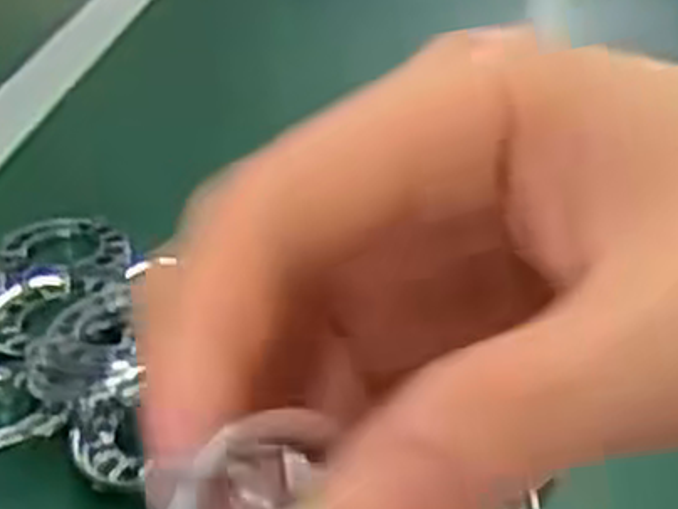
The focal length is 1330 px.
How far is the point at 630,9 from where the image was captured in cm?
102.4

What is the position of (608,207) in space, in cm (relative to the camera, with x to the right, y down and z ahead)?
(3.6, -0.6, 18.8)

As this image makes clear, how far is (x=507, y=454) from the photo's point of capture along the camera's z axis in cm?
16.8

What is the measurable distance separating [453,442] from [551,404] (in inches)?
0.52

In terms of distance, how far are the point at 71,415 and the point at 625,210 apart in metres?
0.263

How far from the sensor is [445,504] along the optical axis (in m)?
0.165

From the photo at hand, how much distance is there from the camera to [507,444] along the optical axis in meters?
0.167

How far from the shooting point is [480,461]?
16.6cm

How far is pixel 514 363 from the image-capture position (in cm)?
17.1

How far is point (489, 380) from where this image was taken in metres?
0.169

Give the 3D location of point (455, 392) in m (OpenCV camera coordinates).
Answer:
(0.014, 0.017, 0.169)

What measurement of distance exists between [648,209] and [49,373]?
0.274 metres

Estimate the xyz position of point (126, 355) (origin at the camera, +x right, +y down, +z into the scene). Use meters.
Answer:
(-0.067, 0.032, 0.417)

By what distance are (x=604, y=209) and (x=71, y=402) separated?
263mm

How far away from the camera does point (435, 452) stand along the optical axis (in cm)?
16.6

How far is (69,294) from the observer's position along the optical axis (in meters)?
0.503
